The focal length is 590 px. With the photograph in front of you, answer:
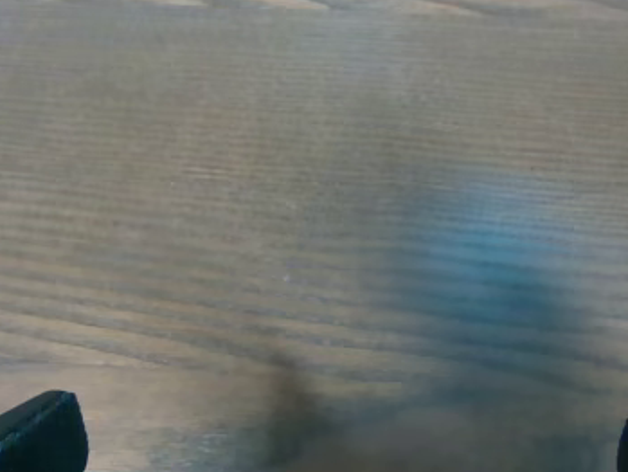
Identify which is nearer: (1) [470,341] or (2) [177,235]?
(1) [470,341]

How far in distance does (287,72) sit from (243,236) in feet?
0.281

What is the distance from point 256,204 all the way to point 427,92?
9.1 centimetres

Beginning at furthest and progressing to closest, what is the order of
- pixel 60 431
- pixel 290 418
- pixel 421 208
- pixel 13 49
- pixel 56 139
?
pixel 13 49
pixel 56 139
pixel 421 208
pixel 290 418
pixel 60 431

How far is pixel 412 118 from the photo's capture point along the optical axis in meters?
0.245

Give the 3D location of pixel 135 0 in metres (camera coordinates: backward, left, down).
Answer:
(-0.295, 0.089, -0.118)

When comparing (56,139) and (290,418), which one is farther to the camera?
(56,139)

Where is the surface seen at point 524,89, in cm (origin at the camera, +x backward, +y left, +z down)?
(-24.9, -9.2, -6.4)

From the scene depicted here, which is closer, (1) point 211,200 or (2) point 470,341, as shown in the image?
(2) point 470,341

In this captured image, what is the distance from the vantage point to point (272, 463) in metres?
0.181

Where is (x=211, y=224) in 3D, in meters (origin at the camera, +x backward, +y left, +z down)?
(-0.225, 0.039, -0.005)

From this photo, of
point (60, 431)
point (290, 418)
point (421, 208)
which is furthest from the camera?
point (421, 208)

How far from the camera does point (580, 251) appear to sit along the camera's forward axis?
209 millimetres

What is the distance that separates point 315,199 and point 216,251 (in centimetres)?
4.3

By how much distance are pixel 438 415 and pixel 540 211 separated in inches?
3.46

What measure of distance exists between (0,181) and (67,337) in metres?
0.079

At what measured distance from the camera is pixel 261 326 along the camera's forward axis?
20.3cm

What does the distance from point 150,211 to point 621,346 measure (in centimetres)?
17.7

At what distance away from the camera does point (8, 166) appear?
0.245 meters

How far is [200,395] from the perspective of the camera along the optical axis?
19.3 cm

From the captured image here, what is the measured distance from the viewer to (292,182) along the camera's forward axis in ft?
0.761

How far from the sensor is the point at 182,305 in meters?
0.209

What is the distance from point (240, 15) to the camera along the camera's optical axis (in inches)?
11.21
